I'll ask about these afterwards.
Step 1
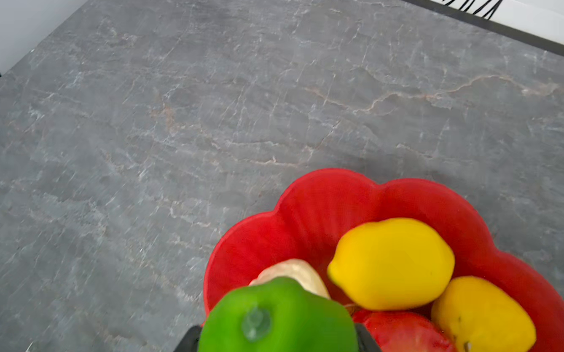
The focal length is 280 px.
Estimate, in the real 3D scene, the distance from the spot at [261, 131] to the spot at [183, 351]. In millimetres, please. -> 259 millimeters
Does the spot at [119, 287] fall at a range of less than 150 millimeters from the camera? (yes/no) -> no
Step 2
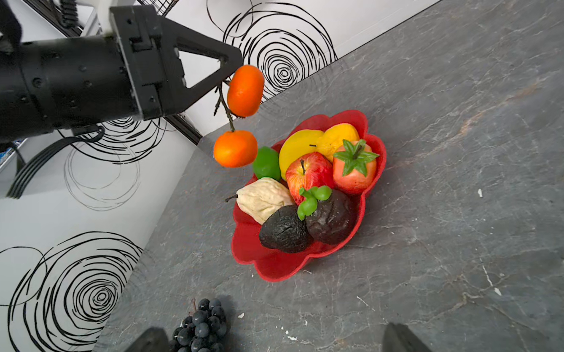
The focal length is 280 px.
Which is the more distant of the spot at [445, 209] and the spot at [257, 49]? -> the spot at [257, 49]
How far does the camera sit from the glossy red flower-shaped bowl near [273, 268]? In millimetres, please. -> 355 millimeters
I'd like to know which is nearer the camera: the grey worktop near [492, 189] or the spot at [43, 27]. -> the grey worktop near [492, 189]
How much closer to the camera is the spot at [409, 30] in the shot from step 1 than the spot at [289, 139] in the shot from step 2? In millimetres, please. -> 85 millimeters
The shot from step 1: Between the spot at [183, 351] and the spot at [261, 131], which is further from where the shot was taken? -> the spot at [261, 131]
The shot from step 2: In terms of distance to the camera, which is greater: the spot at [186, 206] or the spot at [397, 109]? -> the spot at [186, 206]
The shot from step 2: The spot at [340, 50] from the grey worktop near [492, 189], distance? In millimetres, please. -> 490 millimeters
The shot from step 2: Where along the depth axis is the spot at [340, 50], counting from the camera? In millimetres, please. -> 668 millimeters
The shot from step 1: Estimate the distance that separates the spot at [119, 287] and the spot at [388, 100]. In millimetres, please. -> 332 millimeters
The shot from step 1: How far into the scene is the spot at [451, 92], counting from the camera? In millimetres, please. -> 314 millimeters
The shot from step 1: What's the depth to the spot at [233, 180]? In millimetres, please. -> 300 millimeters
